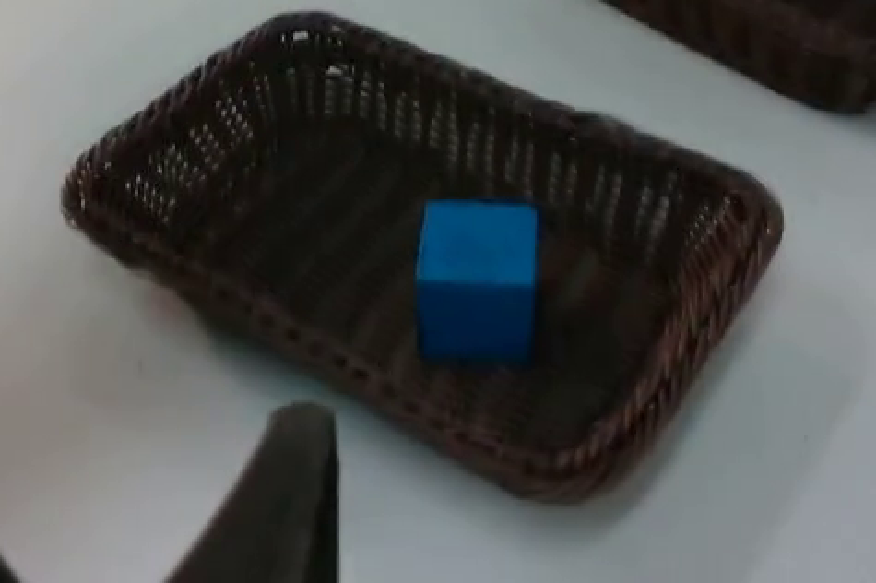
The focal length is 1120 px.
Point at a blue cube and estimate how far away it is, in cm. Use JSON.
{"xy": [478, 246], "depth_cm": 47.3}
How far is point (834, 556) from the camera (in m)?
0.429
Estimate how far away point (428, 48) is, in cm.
68.7
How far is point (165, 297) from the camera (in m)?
0.548
